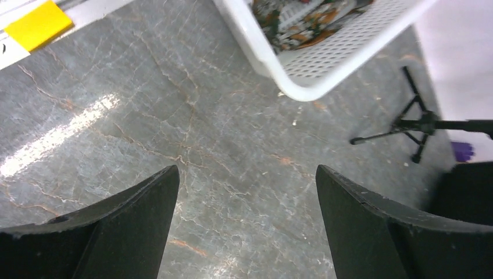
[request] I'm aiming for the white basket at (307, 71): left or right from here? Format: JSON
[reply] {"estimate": "right"}
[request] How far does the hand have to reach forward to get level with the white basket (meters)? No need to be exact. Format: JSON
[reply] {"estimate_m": 0.16}
